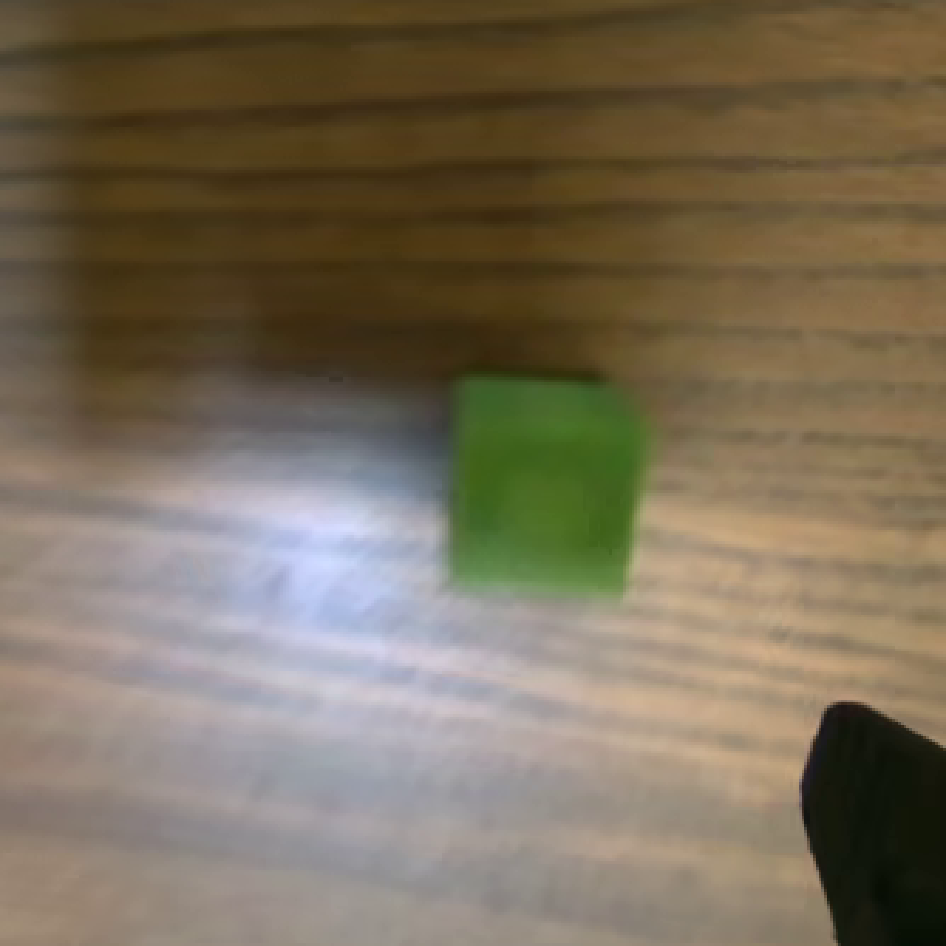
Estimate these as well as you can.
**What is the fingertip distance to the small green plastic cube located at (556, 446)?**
The straight-line distance between the gripper tips and the small green plastic cube located at (556, 446) is 5.8 cm.

